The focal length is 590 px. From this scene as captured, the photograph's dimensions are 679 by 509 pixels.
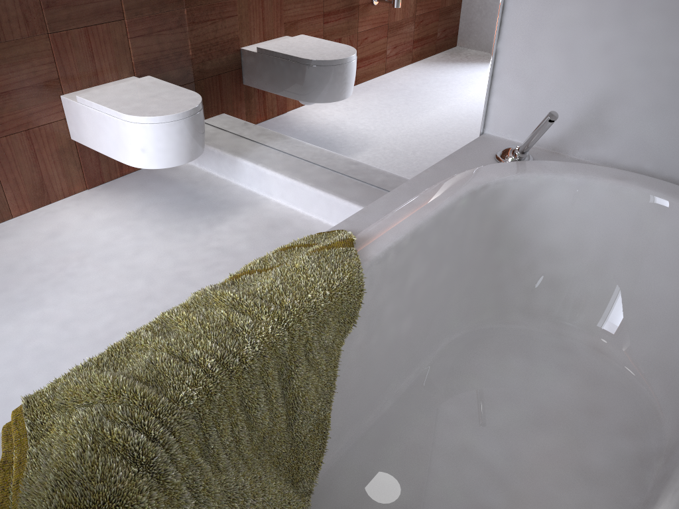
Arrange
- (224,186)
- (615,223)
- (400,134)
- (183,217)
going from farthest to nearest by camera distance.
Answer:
(224,186), (183,217), (400,134), (615,223)

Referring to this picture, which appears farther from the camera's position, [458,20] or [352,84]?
[352,84]

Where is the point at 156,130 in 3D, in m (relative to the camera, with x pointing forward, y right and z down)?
(2.03, -0.63, -0.43)

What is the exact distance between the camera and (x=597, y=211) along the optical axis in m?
1.59

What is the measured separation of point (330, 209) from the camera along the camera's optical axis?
225 centimetres

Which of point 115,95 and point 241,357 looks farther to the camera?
point 115,95

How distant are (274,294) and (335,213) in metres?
1.19

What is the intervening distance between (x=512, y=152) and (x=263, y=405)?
1.08m

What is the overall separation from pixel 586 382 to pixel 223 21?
192 centimetres

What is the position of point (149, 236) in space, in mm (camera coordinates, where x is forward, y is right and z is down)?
(2189, -707, -68)

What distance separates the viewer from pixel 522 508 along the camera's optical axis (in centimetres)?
121

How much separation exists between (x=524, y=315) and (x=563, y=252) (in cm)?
21

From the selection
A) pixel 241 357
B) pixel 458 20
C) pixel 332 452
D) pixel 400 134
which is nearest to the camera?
pixel 241 357

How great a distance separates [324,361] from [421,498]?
1.23 ft

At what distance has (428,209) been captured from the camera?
1402mm

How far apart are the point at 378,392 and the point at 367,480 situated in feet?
0.72

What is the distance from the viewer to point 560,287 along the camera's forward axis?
1665 millimetres

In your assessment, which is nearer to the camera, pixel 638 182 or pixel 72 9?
pixel 638 182

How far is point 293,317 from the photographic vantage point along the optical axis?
104 cm

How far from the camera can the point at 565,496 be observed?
4.04ft

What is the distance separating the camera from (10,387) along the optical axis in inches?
61.3

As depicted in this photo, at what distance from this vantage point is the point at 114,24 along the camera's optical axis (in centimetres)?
231

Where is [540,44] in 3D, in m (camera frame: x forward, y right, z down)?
(1.66, 0.57, -0.60)
